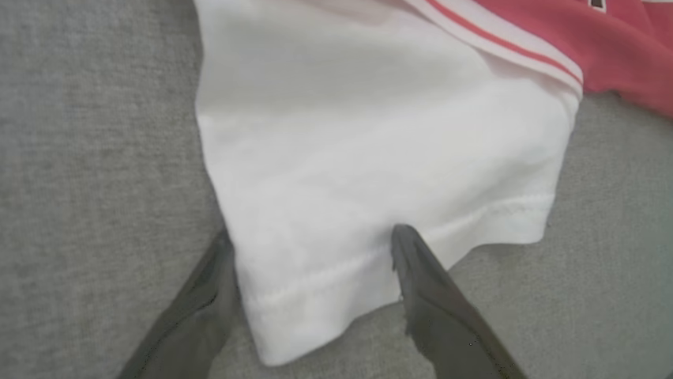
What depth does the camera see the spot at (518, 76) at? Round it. Approximately 5 in.
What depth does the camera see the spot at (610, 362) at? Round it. Approximately 7 in.
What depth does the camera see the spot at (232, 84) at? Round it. Approximately 4 in.
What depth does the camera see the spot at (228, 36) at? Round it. Approximately 3 in.
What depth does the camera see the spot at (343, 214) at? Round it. Approximately 4 in.
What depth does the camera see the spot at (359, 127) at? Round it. Approximately 4 in.
